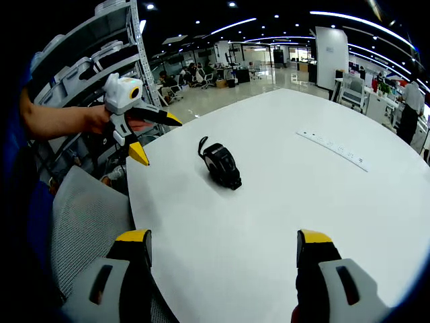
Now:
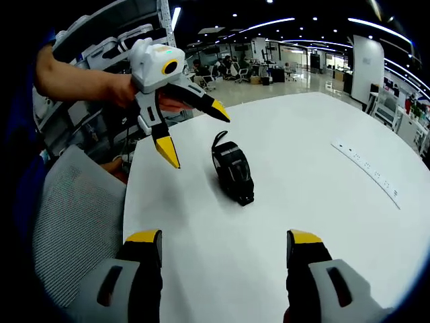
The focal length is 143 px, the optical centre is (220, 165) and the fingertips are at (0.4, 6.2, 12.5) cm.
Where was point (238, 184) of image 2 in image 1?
[227, 174]
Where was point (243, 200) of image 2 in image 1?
[234, 185]
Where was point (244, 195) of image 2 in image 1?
[233, 181]
